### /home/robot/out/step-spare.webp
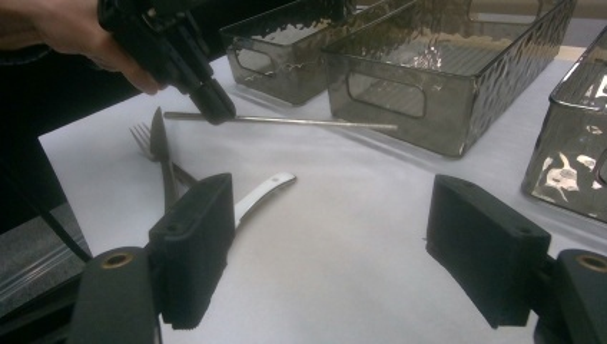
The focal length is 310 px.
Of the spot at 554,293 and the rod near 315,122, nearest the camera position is the spot at 554,293.
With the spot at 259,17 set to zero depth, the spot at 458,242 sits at -15 inches.
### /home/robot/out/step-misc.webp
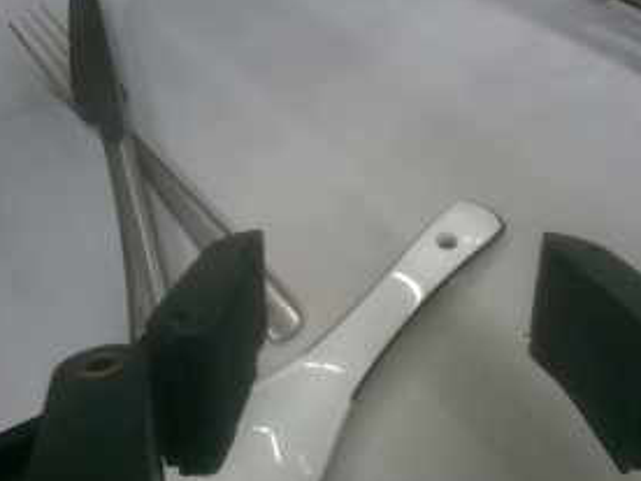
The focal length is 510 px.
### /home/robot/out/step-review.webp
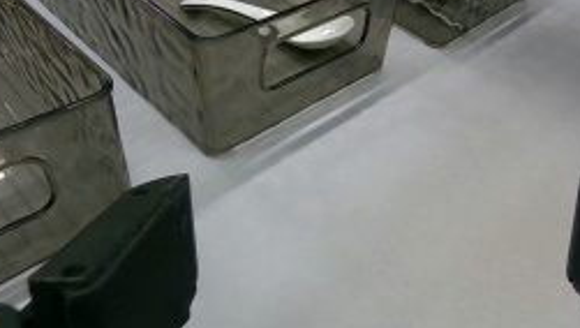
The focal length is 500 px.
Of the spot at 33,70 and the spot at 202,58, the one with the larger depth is the spot at 33,70.
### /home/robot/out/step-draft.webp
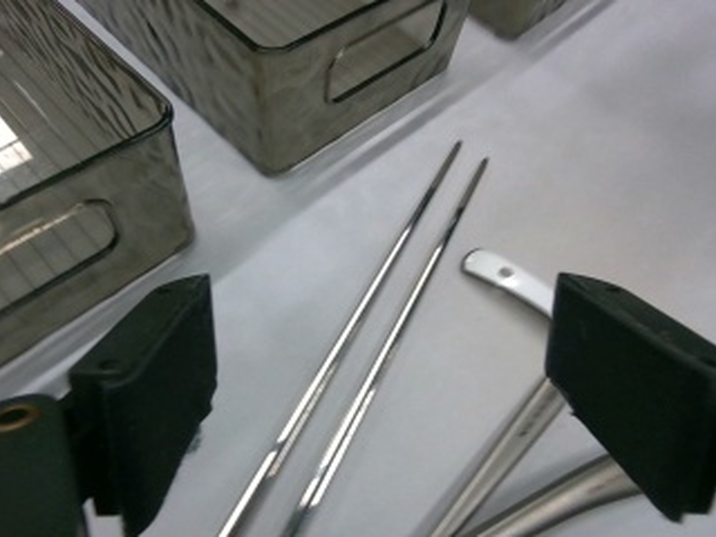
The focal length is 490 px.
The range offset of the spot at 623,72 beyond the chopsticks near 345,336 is 5 inches.
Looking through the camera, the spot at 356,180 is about 10 inches away.
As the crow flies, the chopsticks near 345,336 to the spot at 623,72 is 11 inches.
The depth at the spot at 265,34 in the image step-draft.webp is 12 inches.
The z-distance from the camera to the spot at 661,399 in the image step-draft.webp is 3 inches.
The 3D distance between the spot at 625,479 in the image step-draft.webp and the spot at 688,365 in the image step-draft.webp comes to 6 inches.
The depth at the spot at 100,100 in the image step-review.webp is 8 inches.
